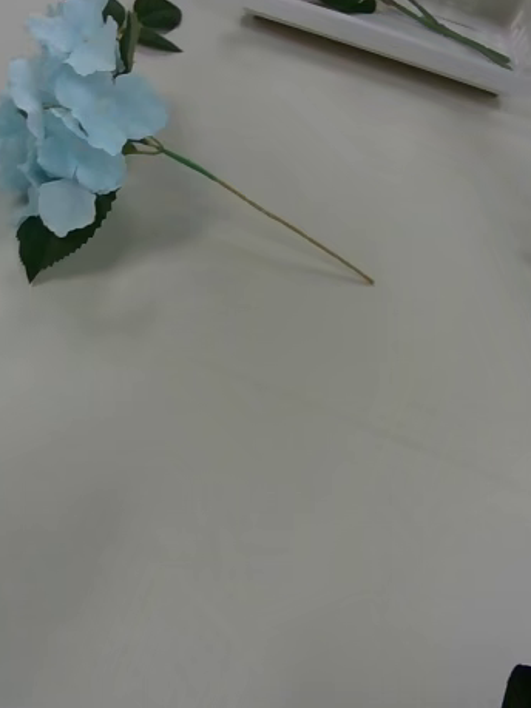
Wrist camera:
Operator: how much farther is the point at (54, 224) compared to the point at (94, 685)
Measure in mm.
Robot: 117 millimeters
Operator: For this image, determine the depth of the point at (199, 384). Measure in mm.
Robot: 362 millimeters
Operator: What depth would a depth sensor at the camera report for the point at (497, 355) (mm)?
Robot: 441 millimeters
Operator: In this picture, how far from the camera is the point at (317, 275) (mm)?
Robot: 449 millimeters
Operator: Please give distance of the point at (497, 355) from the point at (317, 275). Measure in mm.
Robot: 141 millimeters
